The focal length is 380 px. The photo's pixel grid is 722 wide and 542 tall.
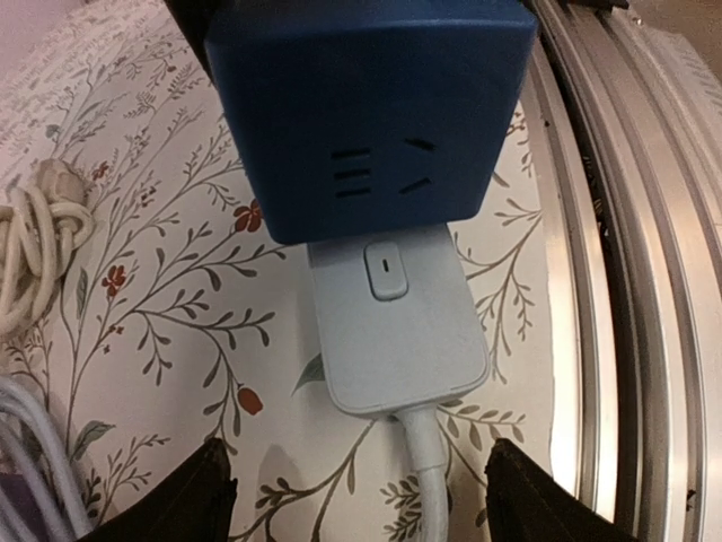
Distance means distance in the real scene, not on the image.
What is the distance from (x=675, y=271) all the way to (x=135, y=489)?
0.23 metres

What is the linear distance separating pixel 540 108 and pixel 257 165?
0.597ft

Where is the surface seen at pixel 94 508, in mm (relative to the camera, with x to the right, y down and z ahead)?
(-104, 96, 106)

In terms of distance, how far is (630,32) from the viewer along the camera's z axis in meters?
0.21

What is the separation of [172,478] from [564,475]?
0.378ft

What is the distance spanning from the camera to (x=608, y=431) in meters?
0.11

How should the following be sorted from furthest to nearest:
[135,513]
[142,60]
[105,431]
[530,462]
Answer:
[142,60]
[105,431]
[530,462]
[135,513]

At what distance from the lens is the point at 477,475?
0.10 meters

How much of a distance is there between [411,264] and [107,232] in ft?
0.52

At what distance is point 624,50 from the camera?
0.20 metres

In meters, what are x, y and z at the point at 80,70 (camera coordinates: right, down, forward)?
(-0.286, -0.201, 0.291)

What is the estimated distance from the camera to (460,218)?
0.325 ft

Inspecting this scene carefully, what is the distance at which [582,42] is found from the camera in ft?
0.67

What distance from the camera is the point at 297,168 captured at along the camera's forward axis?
0.08 meters

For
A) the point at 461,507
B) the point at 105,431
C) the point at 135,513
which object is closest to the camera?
the point at 135,513

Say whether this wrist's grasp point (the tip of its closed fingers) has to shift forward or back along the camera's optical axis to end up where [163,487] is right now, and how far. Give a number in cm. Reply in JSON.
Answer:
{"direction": "back", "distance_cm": 2.7}

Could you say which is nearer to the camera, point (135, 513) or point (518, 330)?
point (135, 513)

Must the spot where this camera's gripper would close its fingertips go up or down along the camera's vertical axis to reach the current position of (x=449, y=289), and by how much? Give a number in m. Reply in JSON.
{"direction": "up", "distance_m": 0.046}

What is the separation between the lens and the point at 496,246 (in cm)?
13.8

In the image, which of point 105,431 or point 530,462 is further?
point 105,431

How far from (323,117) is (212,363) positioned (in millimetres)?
101

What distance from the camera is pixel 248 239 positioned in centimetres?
15.4

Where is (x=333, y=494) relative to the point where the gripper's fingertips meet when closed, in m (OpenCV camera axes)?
(-0.008, 0.018, 0.012)

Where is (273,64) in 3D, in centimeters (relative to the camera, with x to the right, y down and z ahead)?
(-1.4, -3.2, 5.6)

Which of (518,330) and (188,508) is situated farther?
(518,330)

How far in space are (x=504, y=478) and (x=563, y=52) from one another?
0.829ft

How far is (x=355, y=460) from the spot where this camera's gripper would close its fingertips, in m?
0.02
